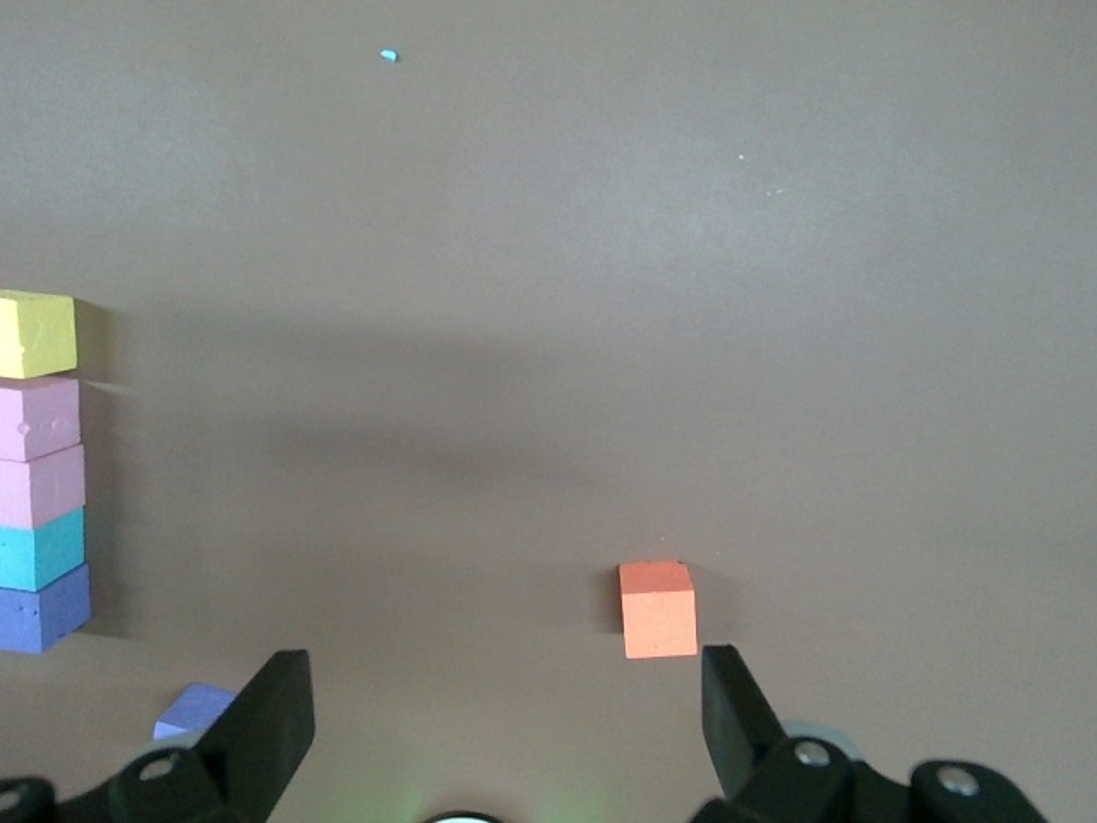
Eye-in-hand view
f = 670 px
Input: Shifting the orange cube at (x=657, y=590) which way, right or left in the camera view, would widen the horizontal gap between it and the pink block at (x=40, y=489)?
Output: right
Input: In the camera view, does sliding the pink block at (x=40, y=489) away from the orange cube at (x=657, y=590) mean moving it right or left?
Output: left
